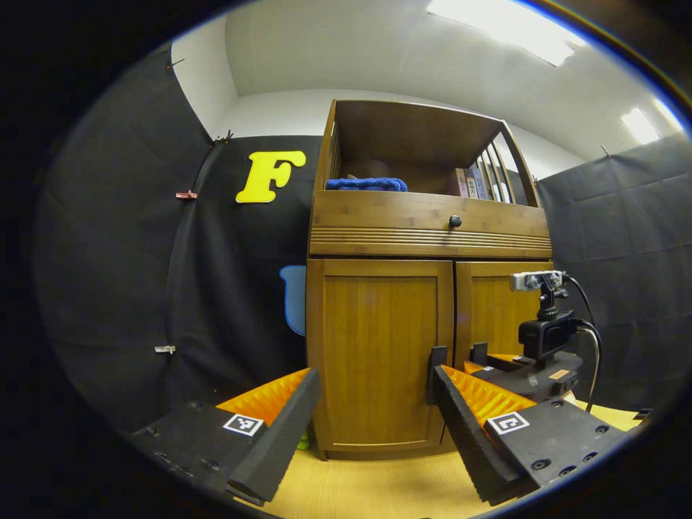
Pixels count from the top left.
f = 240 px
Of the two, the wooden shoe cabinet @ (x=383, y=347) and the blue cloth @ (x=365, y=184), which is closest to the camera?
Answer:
The wooden shoe cabinet
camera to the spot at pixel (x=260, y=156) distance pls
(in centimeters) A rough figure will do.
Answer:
98 centimeters
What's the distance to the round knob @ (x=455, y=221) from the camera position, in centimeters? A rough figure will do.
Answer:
42 centimeters
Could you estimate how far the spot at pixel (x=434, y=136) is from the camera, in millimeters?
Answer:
716 millimeters
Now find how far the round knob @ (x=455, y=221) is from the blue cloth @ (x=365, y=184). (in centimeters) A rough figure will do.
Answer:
23 centimeters
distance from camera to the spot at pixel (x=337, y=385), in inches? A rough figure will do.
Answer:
15 inches
